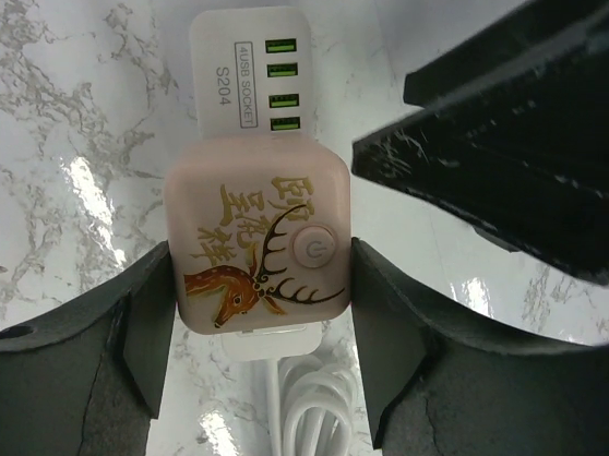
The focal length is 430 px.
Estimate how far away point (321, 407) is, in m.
0.22
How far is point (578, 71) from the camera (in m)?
0.10
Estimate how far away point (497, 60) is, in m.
0.18
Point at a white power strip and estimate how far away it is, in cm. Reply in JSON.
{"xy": [252, 52], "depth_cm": 16.9}
